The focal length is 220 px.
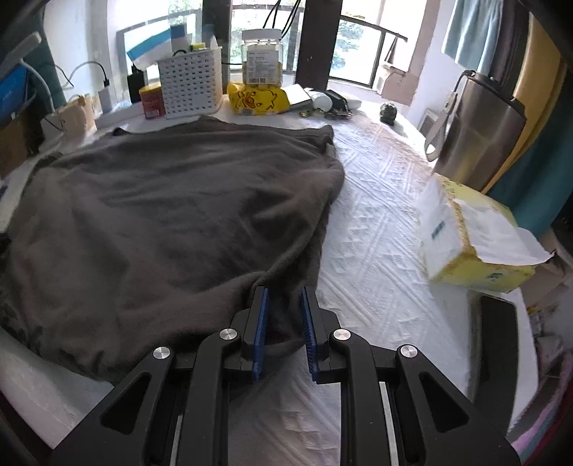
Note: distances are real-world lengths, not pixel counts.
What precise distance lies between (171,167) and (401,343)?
0.242 metres

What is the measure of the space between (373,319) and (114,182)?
26.0 cm

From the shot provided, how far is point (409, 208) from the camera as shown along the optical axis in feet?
0.661

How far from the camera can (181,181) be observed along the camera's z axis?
17.5 centimetres

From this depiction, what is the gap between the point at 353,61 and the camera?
4.839ft

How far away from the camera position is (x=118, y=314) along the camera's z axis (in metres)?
0.096

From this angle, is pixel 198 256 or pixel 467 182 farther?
pixel 467 182

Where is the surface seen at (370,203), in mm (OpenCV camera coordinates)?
(83, -29, 200)

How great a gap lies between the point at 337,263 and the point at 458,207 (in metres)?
0.106

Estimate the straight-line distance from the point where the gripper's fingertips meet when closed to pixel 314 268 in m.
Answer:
0.029

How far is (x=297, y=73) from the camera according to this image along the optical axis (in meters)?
0.390

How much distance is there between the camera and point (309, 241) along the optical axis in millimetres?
151

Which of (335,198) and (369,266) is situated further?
(335,198)

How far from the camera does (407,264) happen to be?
0.160m

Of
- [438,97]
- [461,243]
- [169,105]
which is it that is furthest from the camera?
[438,97]

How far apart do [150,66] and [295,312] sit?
17.60 inches

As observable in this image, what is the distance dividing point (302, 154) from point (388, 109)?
0.249m

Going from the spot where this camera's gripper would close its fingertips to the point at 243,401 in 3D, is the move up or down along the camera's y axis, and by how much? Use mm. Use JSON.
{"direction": "down", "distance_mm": 59}

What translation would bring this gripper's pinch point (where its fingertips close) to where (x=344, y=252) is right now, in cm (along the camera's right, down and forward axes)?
(4.5, -2.2, 3.4)

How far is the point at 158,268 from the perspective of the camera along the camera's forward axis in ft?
0.396

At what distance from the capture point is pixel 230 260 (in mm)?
136

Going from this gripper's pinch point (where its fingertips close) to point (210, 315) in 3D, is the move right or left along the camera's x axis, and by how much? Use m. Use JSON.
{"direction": "left", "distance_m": 0.040}

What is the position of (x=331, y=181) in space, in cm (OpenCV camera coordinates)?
(4.3, -4.7, 19.3)

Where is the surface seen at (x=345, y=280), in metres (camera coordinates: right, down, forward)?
(0.043, 0.033, 0.149)

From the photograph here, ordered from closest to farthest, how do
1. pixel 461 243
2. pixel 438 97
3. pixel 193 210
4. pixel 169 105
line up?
pixel 461 243 < pixel 193 210 < pixel 169 105 < pixel 438 97

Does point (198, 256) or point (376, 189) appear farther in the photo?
point (376, 189)

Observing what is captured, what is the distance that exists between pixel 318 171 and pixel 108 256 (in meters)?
0.192
